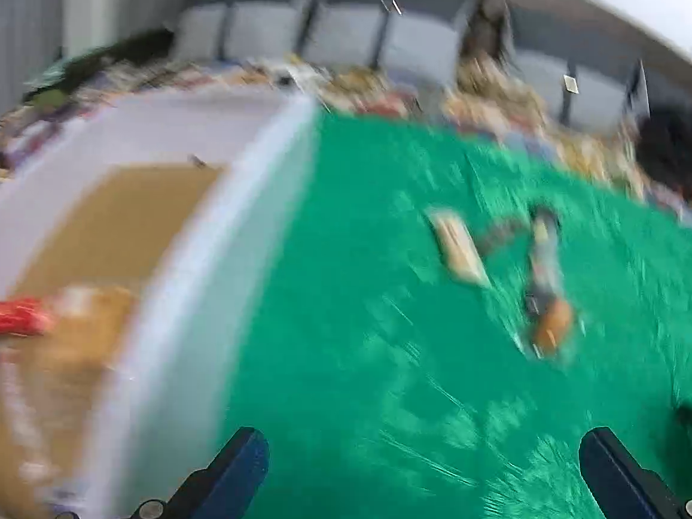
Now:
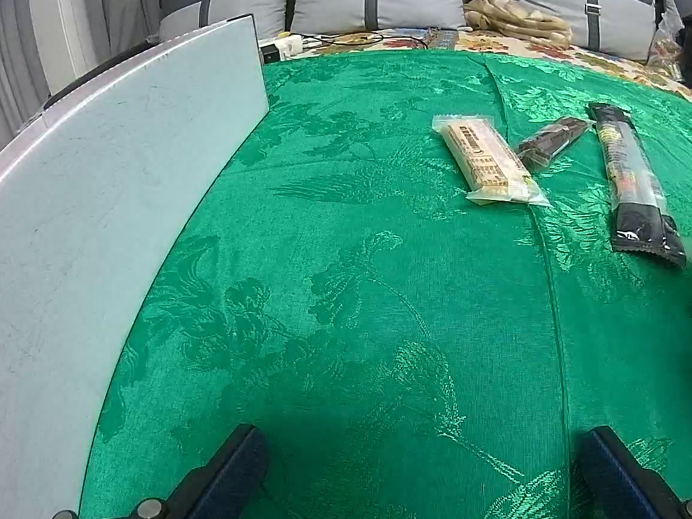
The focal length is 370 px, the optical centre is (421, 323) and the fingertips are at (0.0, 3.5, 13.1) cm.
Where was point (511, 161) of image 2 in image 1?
[471, 251]
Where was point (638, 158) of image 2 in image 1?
[552, 253]
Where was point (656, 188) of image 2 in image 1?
[558, 274]
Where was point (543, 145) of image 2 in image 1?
[492, 242]
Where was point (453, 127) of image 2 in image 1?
[440, 222]
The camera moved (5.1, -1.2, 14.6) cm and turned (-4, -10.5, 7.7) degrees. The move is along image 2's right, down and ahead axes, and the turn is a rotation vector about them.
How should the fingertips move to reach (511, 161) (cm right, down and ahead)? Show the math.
Same point in image 1: (471, 251)
Lens distortion: too large to triangulate
Estimated depth ~ 18.4 cm
Right of the camera ~ 4.9 cm
Down from the camera ~ -8.9 cm
From the fingertips = (right, down, depth) - fingertips = (4.9, -8.9, 18.4) - (0.0, 3.5, 13.1) = (4.9, -12.4, 5.3) cm
Would closing now pinch that exact spot? no
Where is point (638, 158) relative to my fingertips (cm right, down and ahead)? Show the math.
Same point in image 1: (552, 253)
Lens distortion: too large to triangulate
Estimated depth ~ 20.4 cm
Right of the camera ~ 14.9 cm
Down from the camera ~ -11.4 cm
From the fingertips = (right, down, depth) - fingertips = (14.9, -11.4, 20.4) - (0.0, 3.5, 13.1) = (14.9, -14.9, 7.3) cm
Would closing now pinch that exact spot? no
